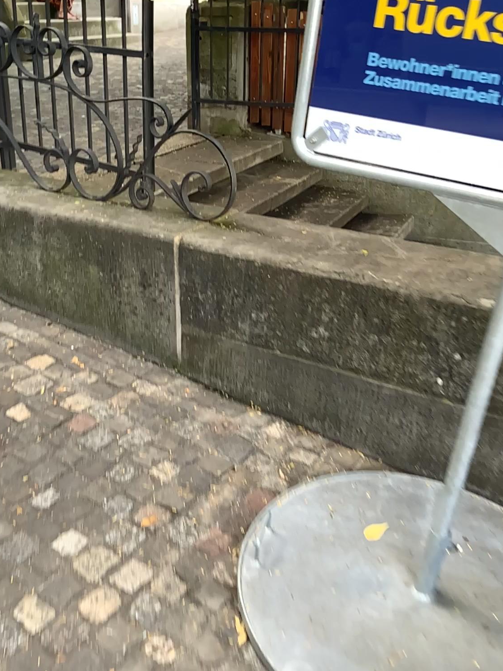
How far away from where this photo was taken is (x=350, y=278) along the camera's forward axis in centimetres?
225

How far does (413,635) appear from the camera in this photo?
68.0 inches

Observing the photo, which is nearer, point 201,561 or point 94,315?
point 201,561

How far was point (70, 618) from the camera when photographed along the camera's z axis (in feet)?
5.60

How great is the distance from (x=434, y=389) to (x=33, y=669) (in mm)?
1343

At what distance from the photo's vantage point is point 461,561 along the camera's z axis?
1962mm

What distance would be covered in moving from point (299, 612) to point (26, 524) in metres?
0.78

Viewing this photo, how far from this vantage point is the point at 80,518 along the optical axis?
2015mm

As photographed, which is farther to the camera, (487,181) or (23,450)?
(23,450)

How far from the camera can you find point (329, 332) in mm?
2332

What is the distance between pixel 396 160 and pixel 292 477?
3.72 ft

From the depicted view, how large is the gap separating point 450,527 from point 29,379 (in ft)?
5.02

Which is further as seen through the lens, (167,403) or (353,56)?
(167,403)

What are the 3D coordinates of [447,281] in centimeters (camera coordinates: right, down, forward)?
(59, -16, 217)

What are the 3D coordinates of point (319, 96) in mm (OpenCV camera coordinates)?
(146, -512, 1533)

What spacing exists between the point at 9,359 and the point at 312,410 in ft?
3.85

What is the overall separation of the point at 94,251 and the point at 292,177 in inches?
92.8

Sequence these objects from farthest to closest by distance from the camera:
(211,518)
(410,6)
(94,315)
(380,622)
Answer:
1. (94,315)
2. (211,518)
3. (380,622)
4. (410,6)

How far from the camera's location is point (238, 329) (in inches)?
99.3

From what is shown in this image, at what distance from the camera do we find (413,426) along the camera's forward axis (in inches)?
90.6

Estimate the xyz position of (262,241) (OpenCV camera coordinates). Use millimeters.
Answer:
(37, -327, 2495)

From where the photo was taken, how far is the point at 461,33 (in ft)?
4.43

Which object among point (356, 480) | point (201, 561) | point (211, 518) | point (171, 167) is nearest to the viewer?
point (201, 561)
